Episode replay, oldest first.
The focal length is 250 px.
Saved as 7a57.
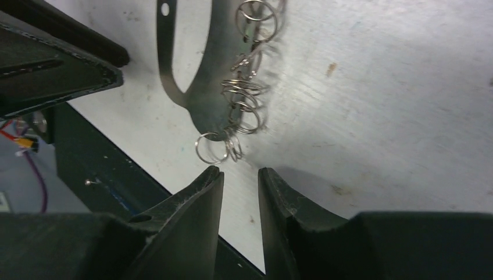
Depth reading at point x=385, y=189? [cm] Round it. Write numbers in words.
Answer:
thirteen centimetres
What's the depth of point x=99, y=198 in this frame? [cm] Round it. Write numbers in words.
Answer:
thirty-one centimetres
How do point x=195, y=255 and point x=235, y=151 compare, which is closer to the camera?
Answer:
point x=195, y=255
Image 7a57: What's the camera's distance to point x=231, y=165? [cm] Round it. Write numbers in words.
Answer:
eighteen centimetres
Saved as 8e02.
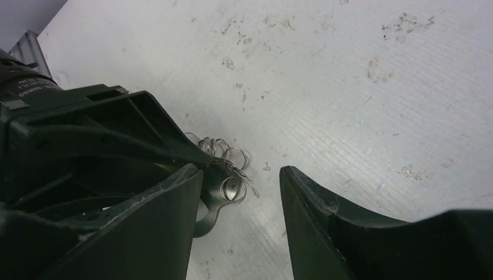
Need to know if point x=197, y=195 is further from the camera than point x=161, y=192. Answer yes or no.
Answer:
yes
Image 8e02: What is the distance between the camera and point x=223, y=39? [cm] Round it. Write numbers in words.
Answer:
thirty centimetres
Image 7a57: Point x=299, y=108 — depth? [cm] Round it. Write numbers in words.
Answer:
fourteen centimetres
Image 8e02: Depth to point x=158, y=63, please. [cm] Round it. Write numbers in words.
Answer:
thirty-four centimetres
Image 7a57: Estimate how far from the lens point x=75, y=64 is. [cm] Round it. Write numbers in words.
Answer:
sixteen centimetres
